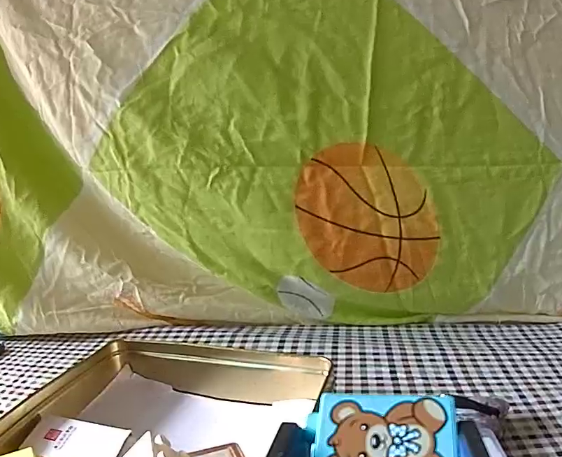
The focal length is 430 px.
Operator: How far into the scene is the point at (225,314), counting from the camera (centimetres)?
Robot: 49.5cm
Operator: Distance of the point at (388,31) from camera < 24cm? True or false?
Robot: false
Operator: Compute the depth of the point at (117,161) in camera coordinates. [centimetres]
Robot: 44.9cm
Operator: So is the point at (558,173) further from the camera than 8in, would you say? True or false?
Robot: true
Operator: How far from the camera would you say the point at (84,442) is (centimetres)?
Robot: 22.5cm
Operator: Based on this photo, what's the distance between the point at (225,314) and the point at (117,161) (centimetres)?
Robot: 21.8cm
